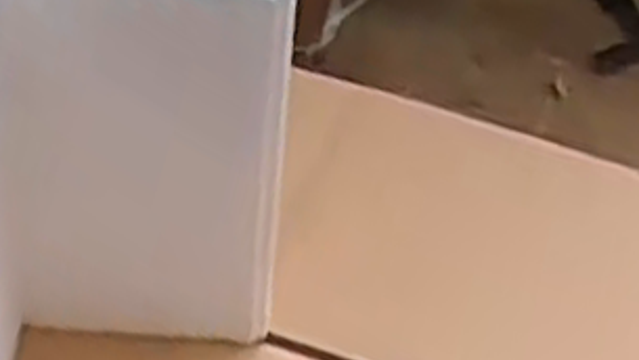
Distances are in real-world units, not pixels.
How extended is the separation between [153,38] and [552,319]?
0.35 metres

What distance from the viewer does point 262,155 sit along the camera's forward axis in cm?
49.6

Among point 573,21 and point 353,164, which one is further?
point 573,21

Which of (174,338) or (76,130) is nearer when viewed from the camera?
(76,130)

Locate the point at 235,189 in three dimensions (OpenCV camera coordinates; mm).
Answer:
(-29, 3, 502)

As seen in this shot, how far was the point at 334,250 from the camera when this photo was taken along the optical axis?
2.473ft

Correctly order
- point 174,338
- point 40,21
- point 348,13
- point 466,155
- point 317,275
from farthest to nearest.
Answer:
point 348,13 → point 317,275 → point 466,155 → point 174,338 → point 40,21

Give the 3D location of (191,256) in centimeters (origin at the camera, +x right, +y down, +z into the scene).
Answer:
(-4.7, 2.8, 52.6)

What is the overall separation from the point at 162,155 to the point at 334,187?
24.8cm

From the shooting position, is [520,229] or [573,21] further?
[573,21]

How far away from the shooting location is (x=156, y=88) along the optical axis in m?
0.47

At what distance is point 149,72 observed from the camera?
466mm

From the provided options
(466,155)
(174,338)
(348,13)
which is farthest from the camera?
(348,13)

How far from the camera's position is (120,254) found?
1.723 ft

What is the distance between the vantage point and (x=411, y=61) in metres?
0.86

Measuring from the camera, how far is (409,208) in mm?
729

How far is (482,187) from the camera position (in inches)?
27.68

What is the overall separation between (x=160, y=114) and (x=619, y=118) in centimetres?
44.0

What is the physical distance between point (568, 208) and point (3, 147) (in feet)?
1.00

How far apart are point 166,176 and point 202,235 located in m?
0.03

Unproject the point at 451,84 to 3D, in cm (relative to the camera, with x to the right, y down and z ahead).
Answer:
(8.0, -5.7, 86.5)

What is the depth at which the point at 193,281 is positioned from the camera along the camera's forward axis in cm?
53.6

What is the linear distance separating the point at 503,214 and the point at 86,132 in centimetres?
28.0
